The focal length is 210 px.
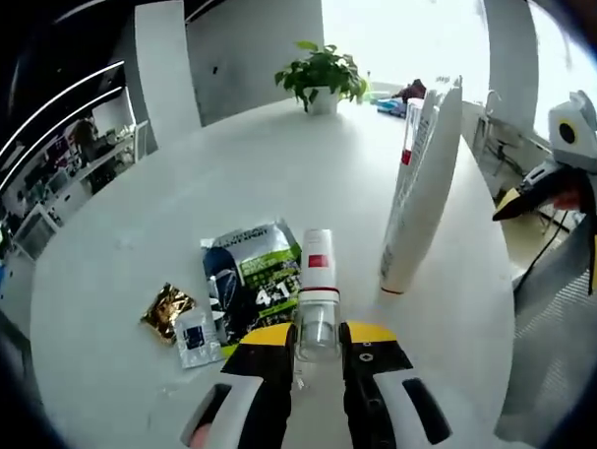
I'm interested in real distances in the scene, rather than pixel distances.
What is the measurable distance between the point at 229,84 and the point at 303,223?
3211 mm

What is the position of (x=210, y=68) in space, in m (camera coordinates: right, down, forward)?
(-1.401, -2.449, 2.373)

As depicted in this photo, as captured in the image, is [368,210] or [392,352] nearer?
[392,352]

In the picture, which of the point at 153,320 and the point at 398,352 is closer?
the point at 398,352

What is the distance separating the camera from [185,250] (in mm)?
261

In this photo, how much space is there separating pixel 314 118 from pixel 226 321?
30.59 inches

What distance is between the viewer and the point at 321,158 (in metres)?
0.437

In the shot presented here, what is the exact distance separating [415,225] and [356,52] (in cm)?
247.6

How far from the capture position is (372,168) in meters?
0.384

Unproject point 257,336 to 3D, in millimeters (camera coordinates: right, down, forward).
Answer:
(-21, 55, 91)

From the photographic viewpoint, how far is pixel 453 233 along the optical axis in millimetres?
233

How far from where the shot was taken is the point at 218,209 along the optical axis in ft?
1.068

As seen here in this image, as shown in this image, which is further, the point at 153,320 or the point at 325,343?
the point at 153,320

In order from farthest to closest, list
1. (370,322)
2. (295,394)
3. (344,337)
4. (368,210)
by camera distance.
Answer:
(368,210) → (370,322) → (295,394) → (344,337)

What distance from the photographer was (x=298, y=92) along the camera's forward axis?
0.739 meters

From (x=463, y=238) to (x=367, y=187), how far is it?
178 mm

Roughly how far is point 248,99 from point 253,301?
3.095m

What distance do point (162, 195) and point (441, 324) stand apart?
0.538 metres

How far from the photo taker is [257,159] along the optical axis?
0.468 metres

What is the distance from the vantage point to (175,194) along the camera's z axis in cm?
39.1

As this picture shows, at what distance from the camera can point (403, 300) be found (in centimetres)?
17.7

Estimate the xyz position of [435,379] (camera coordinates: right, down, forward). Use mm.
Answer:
(116, 133, 111)

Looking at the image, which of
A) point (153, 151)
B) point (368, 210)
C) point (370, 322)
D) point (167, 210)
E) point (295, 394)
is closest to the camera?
point (295, 394)
